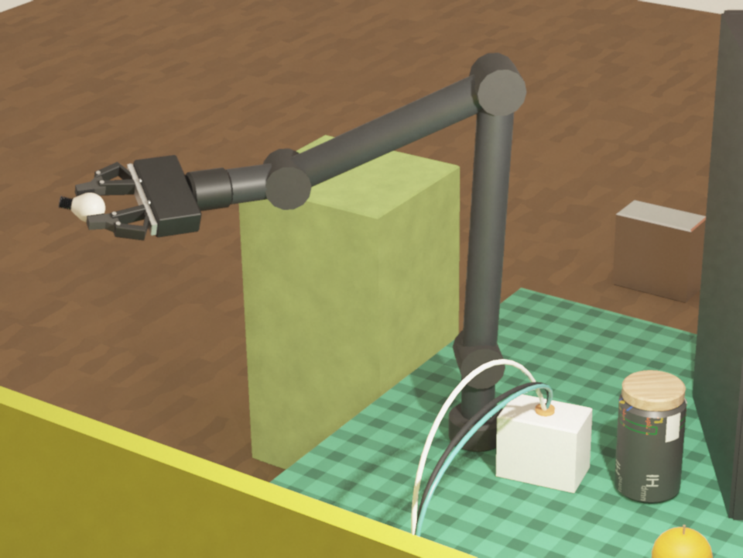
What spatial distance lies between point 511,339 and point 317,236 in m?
1.23

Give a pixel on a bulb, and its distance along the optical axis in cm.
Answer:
[83,204], 183.1 cm

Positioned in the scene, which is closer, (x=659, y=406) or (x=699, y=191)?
(x=659, y=406)

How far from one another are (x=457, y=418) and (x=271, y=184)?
0.35m

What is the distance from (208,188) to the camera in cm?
187.4

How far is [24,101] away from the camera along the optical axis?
5.87 m

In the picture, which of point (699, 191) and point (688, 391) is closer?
point (688, 391)

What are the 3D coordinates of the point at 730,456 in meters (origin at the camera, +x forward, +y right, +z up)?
(1.858, 0.386, -0.190)

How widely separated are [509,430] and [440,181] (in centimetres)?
163.1

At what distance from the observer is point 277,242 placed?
350.1 cm

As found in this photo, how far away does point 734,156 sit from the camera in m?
1.82

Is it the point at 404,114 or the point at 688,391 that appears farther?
the point at 688,391

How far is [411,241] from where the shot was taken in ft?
11.36

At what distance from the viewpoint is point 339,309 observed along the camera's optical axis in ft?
11.40

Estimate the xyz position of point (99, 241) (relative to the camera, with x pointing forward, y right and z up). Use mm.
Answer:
(4832, -762, 105)

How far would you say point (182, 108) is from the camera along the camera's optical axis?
5.79m

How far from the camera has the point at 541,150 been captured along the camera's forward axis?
5395 millimetres

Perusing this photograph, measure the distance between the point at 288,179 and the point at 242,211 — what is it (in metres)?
1.63
